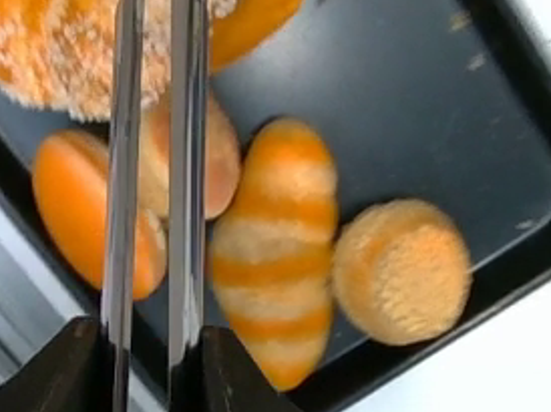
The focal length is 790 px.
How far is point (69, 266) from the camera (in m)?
0.379
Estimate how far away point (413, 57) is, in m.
0.366
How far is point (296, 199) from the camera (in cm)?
35.7
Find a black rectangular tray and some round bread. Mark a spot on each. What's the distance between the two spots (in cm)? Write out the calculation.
Black rectangular tray: at (433, 109), depth ≈ 37.2 cm
Round bread: at (403, 262), depth ≈ 35.2 cm
Difference across the image ≈ 7.5 cm
Depth difference = 37.2 − 35.2 = 2.0 cm
Total distance = √(difference across the image² + depth difference²) = √(7.5² + 2.0²) = 7.8 cm
